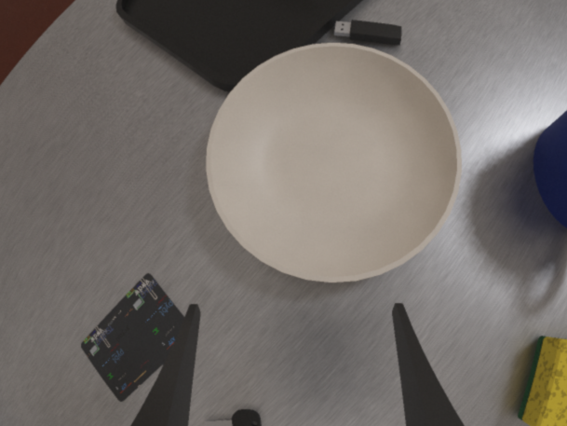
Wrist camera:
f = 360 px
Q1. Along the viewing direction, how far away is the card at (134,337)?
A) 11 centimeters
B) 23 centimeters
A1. B

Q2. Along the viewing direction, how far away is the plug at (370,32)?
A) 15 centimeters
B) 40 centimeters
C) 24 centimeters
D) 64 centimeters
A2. C

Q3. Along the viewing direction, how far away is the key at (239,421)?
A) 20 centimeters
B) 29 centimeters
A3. A

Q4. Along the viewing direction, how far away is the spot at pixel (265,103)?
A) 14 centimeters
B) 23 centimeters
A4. B

